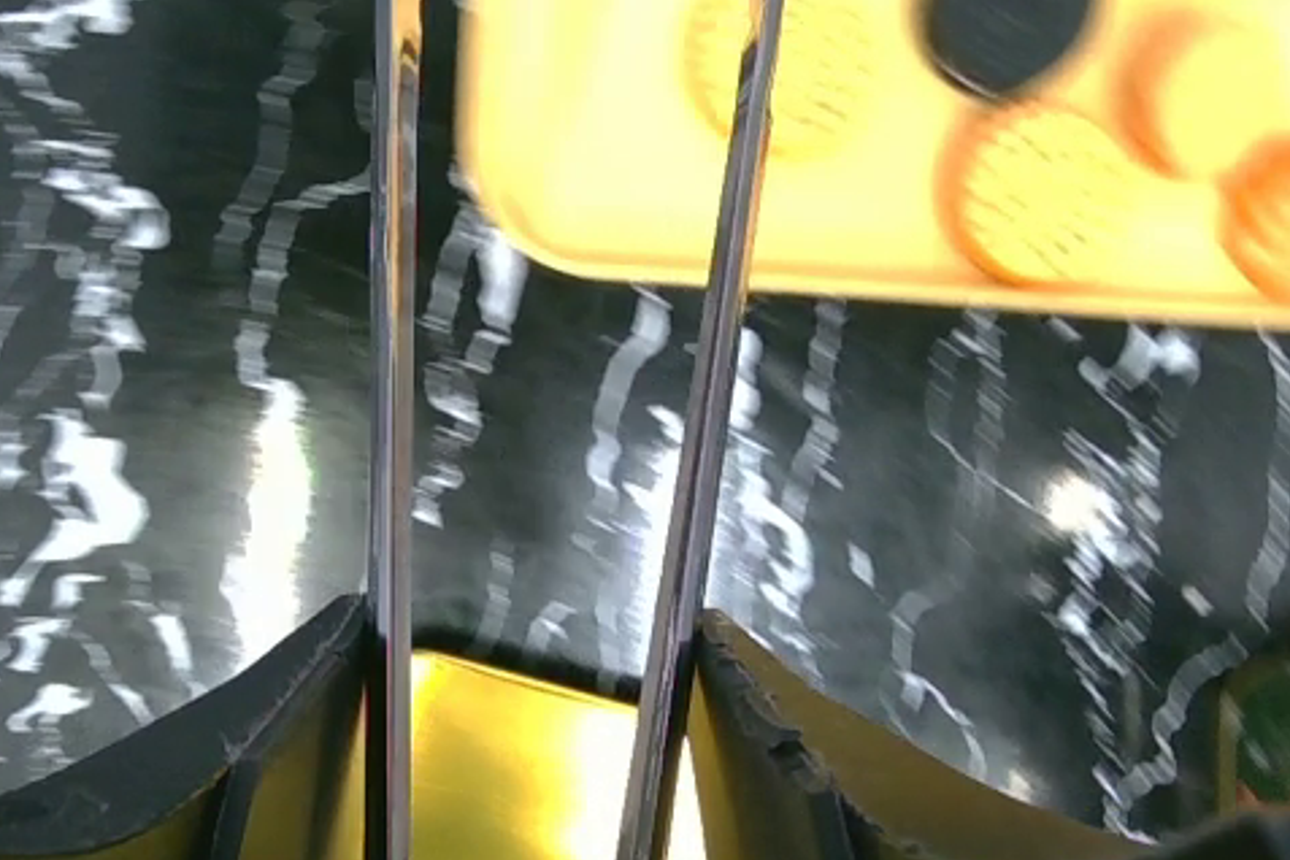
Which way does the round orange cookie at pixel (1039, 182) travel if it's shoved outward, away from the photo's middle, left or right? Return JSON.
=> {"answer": "right"}
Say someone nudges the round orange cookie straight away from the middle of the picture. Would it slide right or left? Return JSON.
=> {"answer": "right"}
